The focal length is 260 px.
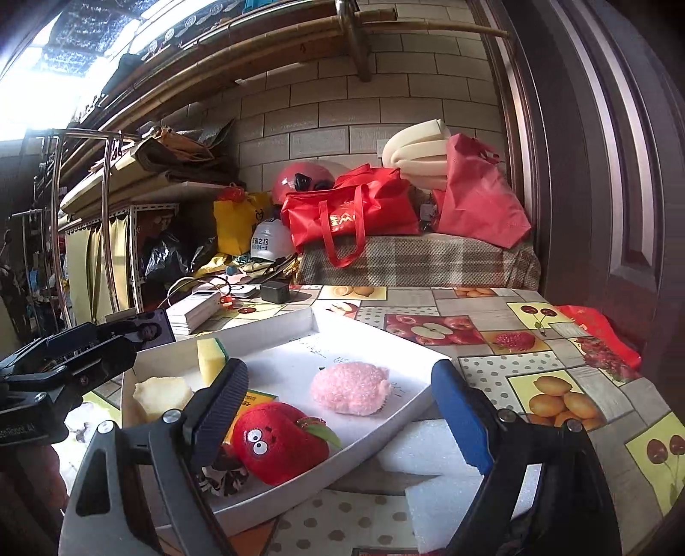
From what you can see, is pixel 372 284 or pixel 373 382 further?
pixel 372 284

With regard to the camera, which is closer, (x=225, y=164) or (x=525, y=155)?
(x=525, y=155)

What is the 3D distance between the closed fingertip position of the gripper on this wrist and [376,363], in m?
0.21

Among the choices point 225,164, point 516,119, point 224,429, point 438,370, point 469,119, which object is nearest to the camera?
point 224,429

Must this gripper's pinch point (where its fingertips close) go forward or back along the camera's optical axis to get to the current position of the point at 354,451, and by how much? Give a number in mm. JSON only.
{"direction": "forward", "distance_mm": 31}

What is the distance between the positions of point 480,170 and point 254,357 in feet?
2.46

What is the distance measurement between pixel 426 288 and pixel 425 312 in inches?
4.82

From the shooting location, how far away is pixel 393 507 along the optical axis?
137 millimetres

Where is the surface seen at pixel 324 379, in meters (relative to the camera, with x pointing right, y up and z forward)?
(-0.014, -0.085, 0.241)

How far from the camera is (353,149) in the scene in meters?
1.01

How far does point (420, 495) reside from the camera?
0.13 metres

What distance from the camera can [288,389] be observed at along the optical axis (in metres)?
0.28

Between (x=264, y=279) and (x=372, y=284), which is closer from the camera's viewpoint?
(x=372, y=284)

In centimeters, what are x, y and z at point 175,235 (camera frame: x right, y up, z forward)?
(-71.7, 24.1, 98.3)

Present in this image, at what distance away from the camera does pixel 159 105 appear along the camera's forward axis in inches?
31.51

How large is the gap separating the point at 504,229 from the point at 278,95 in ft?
3.79

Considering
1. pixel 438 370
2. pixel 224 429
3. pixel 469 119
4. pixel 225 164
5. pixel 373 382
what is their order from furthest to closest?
pixel 225 164 > pixel 469 119 > pixel 373 382 > pixel 438 370 > pixel 224 429

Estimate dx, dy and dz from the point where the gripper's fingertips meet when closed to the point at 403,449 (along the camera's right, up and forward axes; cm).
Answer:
(4.6, -7.9, 3.4)

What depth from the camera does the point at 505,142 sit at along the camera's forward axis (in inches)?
30.25

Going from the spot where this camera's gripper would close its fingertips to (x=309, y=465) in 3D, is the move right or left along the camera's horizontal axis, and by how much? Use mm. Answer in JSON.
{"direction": "left", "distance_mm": 20}

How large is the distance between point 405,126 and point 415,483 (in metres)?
1.17

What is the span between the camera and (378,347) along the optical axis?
0.33m

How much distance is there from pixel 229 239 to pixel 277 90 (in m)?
0.79

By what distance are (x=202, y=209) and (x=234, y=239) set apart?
0.38 m

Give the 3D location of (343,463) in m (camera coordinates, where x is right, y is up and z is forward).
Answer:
(0.003, -0.121, 0.156)

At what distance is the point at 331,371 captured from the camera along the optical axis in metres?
0.25

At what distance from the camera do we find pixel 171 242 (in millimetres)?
946
